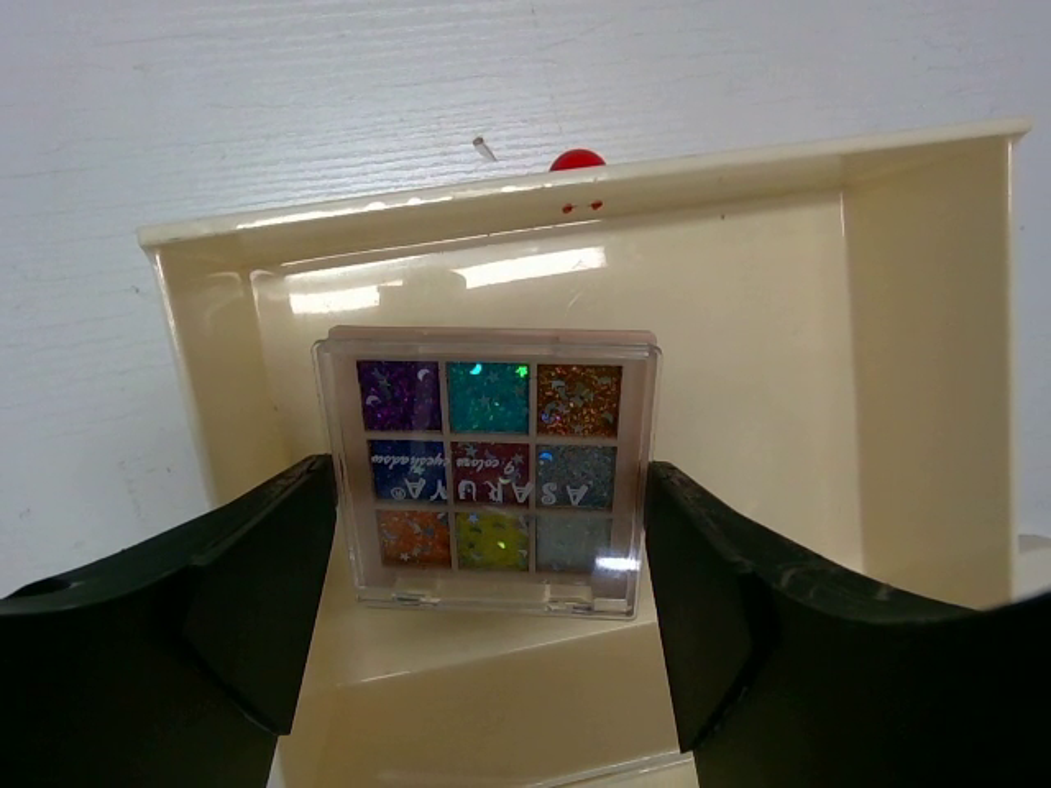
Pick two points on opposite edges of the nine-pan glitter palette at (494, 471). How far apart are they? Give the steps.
Actual span ≈ 6.9 cm
Edge pixels: (338, 469), (644, 474)
Span in pixels = sqrt((644 - 338)^2 + (474 - 469)^2) = 306 px
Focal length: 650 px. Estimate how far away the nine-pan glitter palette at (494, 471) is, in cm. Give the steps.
Distance = focal length * actual span / span in pixels = 650 * 6.9 / 306 = 14.7 cm
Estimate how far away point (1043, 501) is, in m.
0.276
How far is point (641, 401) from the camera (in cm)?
13.7
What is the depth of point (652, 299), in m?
0.235
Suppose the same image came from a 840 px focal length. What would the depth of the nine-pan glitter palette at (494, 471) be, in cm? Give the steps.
Distance = focal length * actual span / span in pixels = 840 * 6.9 / 306 = 18.9 cm
